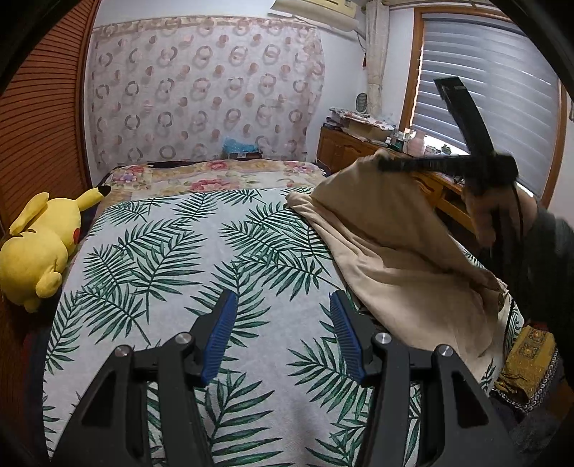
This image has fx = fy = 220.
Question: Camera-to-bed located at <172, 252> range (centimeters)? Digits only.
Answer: 24.6

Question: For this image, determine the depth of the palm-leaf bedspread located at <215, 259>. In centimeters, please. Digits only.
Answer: 24.8

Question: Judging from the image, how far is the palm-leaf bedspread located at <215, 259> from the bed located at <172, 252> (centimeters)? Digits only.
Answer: 5.8

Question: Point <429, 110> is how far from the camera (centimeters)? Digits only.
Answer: 138.0

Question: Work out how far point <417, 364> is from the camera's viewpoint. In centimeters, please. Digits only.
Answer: 6.2

